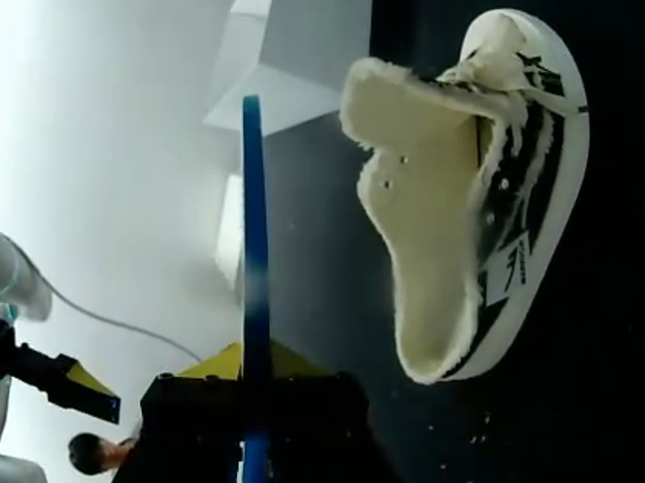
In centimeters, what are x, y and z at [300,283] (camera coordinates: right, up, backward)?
(-3.0, -6.1, -46.7)

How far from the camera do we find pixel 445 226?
0.685ft

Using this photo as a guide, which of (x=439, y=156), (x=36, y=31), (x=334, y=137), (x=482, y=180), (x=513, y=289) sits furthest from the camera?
(x=36, y=31)

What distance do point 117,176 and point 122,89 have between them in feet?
1.36

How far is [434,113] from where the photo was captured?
0.17m

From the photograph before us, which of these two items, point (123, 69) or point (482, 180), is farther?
point (123, 69)

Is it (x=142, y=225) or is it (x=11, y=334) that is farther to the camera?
(x=142, y=225)

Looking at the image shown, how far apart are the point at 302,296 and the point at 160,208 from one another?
46.36 inches

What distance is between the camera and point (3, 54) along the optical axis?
0.79m

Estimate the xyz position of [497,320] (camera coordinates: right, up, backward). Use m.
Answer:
(0.107, -0.047, -0.171)

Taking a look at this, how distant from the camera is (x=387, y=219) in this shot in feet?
0.66

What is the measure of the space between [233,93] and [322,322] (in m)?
0.34

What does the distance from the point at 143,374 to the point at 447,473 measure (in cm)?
171.5

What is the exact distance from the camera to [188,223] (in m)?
1.45

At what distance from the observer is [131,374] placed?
1.42 meters

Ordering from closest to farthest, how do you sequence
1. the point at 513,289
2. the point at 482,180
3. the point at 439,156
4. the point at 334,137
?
the point at 482,180 → the point at 513,289 → the point at 439,156 → the point at 334,137

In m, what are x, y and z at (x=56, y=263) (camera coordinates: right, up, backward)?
(-1.228, -0.120, -1.147)

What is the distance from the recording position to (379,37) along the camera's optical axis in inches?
13.88

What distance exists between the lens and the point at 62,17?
35.52 inches

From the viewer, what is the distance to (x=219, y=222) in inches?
59.81

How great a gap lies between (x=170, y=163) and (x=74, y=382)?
1420 millimetres

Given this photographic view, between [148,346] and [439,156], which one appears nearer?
[439,156]

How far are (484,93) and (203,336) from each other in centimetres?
170.1
